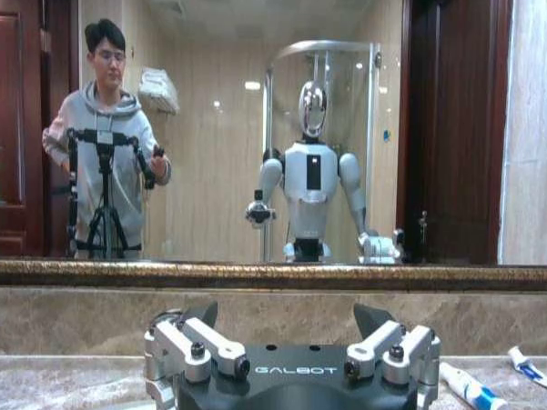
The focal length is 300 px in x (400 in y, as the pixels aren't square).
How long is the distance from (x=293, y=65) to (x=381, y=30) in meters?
0.534

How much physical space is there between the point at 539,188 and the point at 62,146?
4.440 ft

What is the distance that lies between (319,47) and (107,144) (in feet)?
3.980

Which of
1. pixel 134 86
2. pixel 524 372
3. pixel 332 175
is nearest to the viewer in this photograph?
pixel 524 372

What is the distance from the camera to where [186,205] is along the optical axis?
5.462ft

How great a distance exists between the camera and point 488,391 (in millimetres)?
352

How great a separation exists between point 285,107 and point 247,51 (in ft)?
1.127

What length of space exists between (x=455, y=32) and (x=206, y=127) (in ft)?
4.103

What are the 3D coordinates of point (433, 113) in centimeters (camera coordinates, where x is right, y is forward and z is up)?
(57.2, 102.9, 24.4)

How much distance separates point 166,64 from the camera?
1.727m

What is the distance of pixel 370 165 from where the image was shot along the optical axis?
54.34 inches

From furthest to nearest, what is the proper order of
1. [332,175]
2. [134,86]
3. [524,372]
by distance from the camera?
1. [134,86]
2. [332,175]
3. [524,372]

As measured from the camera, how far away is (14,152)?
1700mm

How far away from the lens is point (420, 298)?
1.541 ft

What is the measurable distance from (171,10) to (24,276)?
1.589m

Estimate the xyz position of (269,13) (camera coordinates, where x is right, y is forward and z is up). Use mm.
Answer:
(-14, 1729, 846)

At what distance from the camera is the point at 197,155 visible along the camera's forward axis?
169.6 cm

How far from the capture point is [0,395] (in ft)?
1.189

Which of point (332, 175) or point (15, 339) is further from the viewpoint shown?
point (332, 175)

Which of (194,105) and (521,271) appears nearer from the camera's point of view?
(521,271)

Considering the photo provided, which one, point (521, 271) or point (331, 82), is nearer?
point (521, 271)

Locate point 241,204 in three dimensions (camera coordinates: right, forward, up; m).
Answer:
(-0.165, 1.601, 0.001)

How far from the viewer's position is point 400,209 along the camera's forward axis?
3.616 ft
